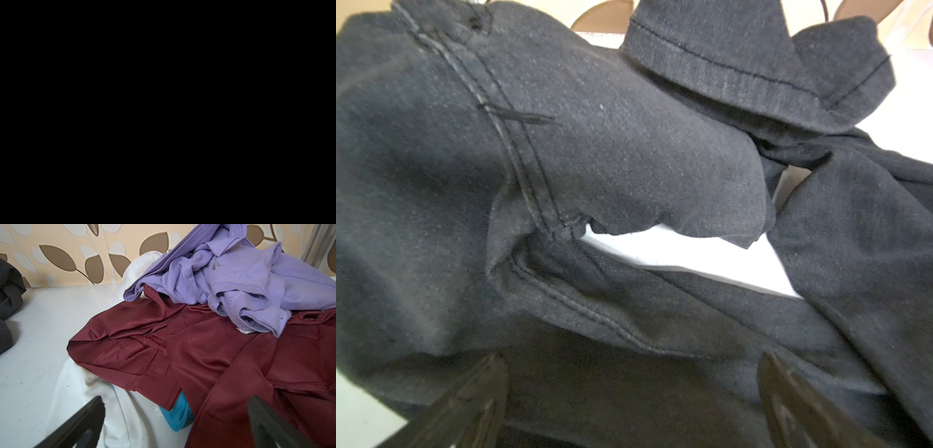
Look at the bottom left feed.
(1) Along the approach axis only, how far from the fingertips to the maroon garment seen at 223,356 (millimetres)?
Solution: About 78 millimetres along the axis.
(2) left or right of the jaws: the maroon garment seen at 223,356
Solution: Right.
